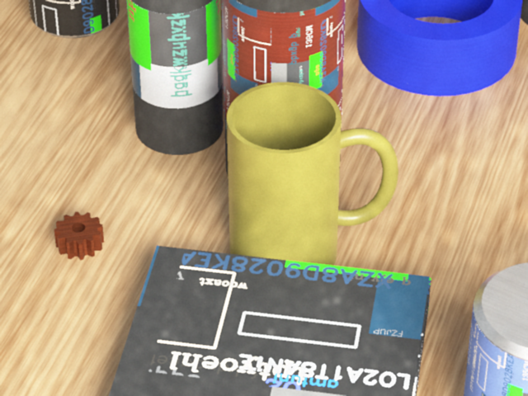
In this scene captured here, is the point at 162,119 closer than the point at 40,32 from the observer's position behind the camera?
Yes

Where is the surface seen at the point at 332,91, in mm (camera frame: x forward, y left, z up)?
(1092, -43, 67)

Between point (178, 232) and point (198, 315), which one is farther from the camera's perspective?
point (178, 232)

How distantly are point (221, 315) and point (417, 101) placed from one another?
10.71 inches

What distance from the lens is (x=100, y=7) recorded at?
49.47 inches

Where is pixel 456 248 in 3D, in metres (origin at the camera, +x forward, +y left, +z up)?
(1.099, -0.121, -0.032)

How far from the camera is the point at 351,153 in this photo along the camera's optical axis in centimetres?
117.1

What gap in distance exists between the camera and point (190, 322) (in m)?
1.013

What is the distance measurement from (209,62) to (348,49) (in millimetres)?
160

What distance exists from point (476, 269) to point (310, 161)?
14.6 cm

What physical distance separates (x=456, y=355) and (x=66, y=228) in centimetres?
25.7

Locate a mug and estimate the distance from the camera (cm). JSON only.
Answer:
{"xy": [294, 182], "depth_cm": 101.5}

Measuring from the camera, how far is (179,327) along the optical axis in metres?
1.010

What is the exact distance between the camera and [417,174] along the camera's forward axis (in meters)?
1.154

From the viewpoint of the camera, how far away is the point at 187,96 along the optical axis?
3.733 ft

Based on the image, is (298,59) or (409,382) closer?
(409,382)

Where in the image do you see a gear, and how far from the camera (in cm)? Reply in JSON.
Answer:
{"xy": [79, 235], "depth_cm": 109.0}

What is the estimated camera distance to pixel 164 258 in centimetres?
105.4

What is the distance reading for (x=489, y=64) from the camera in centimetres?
121.1
